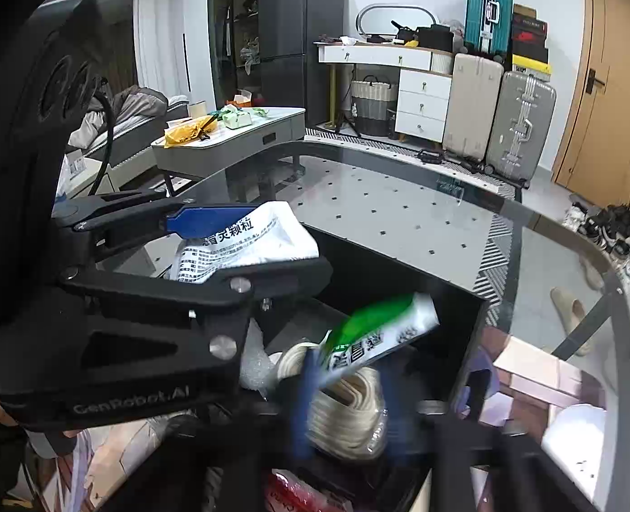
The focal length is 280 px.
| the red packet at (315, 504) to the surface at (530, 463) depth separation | 1.2 inches. |
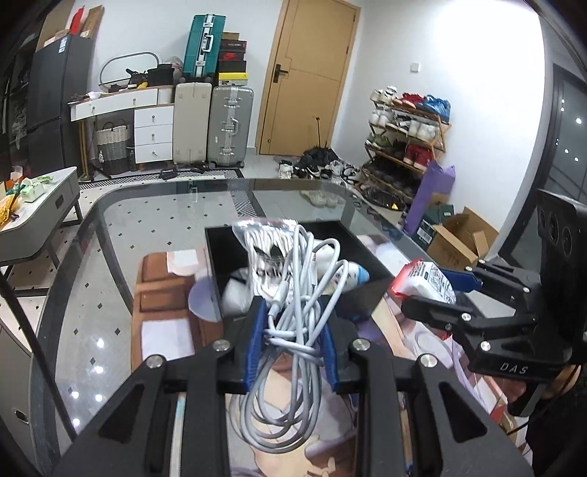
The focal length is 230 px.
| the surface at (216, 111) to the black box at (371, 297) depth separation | 50.7 inches. |
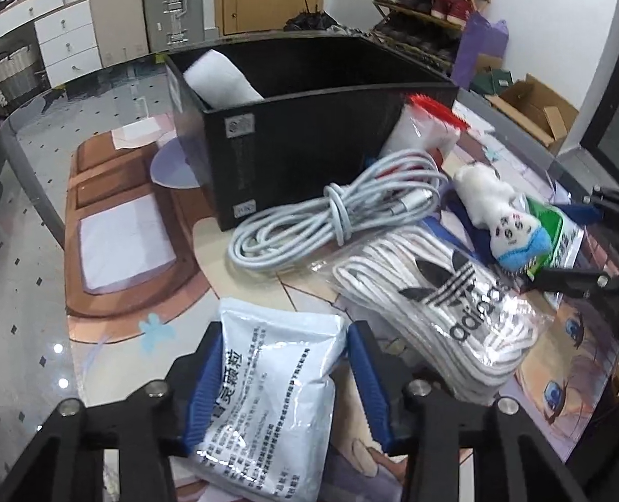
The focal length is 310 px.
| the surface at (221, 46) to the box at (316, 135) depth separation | 1.3 inches. |
